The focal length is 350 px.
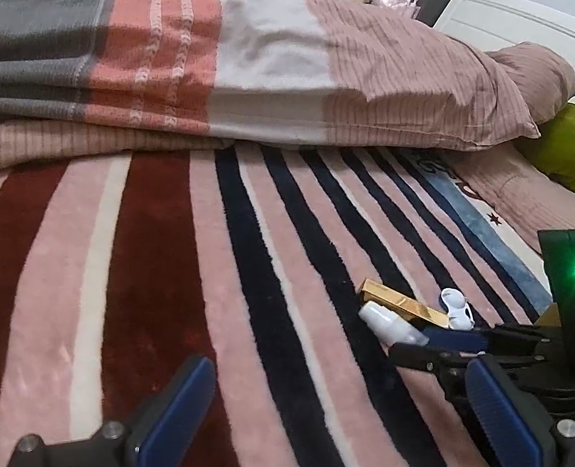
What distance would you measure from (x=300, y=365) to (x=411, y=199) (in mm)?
359

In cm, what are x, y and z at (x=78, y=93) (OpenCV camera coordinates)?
(-24.2, -16.0, 31.5)

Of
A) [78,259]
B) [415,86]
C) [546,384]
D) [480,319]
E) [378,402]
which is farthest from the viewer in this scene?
[415,86]

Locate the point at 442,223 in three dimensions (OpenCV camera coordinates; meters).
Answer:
(0.225, -0.017, 0.466)

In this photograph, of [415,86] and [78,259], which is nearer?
[78,259]

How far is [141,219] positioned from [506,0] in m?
1.470

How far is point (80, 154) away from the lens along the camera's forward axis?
1.123 feet

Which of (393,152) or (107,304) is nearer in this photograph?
(107,304)

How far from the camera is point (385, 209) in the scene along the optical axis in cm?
44.7

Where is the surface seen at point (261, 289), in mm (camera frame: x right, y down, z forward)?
(-21, 45, 274)

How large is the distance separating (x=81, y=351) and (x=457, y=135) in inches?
24.75

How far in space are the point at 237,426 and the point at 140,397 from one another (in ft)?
0.200

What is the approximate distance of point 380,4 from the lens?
52.65 inches

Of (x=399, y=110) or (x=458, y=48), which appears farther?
(x=458, y=48)

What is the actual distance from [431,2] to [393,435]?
65.97 inches

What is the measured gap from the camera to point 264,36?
0.415 m

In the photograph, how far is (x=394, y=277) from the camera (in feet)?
1.095

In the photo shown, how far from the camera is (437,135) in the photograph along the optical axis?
1.775 ft

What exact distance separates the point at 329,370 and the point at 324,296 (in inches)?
2.85

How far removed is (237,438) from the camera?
171 millimetres

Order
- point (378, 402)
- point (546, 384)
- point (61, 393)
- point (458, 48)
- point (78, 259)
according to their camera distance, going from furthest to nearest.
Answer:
1. point (458, 48)
2. point (78, 259)
3. point (378, 402)
4. point (61, 393)
5. point (546, 384)

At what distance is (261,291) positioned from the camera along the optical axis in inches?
10.70

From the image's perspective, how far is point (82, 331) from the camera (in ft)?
0.638
